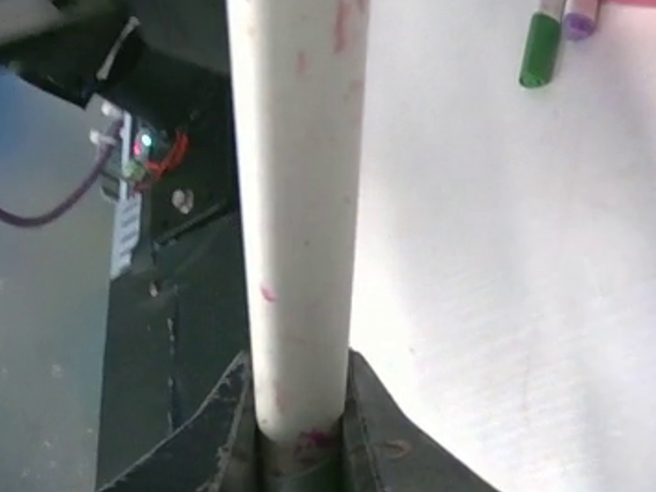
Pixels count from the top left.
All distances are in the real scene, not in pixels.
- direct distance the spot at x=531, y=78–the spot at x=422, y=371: 13 cm
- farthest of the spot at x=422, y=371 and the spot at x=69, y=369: The spot at x=69, y=369
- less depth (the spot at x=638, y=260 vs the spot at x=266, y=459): The spot at x=266, y=459
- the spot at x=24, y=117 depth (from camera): 70 cm
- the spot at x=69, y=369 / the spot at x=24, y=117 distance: 29 cm
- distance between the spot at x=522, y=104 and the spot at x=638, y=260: 9 cm
